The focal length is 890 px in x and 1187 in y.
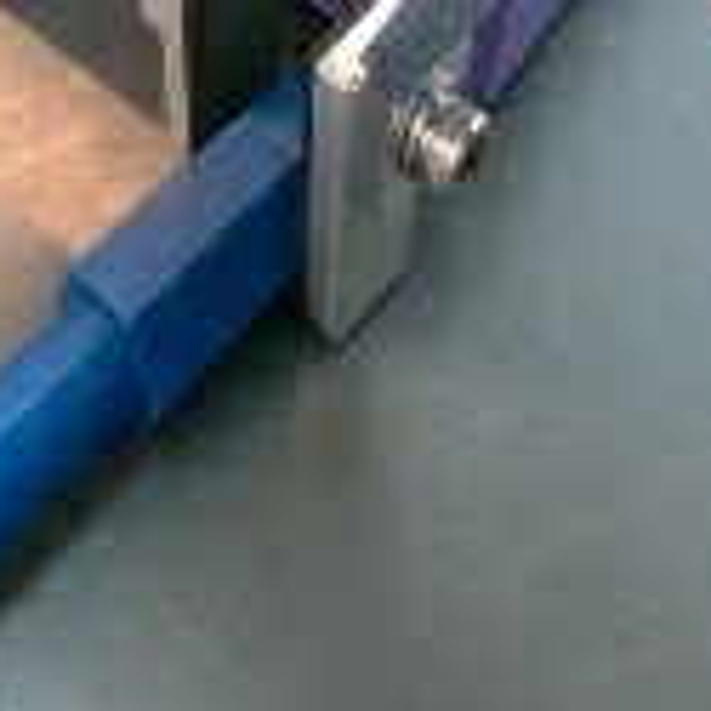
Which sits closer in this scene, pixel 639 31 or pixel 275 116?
pixel 275 116

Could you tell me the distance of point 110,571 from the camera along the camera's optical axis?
12.0cm

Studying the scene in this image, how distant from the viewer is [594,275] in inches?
6.32

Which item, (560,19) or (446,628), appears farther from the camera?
(560,19)

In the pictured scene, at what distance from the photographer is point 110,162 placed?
159 millimetres

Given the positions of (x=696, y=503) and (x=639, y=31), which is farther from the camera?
(x=639, y=31)

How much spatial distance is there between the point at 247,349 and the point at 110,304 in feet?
0.084

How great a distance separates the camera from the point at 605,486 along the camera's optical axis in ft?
0.458

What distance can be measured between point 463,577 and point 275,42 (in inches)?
3.00

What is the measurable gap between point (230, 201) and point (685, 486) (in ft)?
0.250

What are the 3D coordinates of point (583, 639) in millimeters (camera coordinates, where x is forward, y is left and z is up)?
(126, -31, -30)

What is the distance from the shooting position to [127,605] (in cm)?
11.8

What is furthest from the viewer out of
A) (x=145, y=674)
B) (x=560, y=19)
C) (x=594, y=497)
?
(x=560, y=19)

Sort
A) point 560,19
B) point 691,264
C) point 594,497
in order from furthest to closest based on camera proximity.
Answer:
point 560,19 > point 691,264 > point 594,497

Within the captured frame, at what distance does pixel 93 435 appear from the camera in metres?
0.124

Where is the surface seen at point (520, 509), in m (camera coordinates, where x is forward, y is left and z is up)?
(0.135, -0.024, -0.017)

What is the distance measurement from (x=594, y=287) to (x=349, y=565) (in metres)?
0.061

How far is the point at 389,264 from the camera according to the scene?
5.78 inches

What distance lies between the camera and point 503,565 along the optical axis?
13.0 cm

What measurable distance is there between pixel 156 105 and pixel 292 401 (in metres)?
0.058

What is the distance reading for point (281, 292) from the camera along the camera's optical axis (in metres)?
0.149

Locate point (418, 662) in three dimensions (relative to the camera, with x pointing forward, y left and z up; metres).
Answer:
(0.121, -0.008, -0.031)

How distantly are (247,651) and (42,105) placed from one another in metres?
0.092
